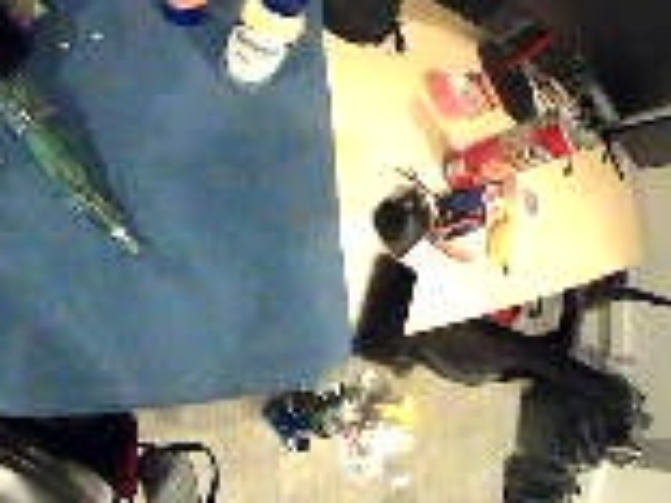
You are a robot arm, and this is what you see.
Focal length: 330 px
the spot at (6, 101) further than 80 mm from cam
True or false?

true

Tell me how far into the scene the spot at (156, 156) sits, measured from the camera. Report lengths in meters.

0.259

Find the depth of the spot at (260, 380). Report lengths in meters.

0.301

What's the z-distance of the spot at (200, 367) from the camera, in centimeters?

27.3

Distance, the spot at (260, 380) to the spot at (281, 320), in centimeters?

6.1

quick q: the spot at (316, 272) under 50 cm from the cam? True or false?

true

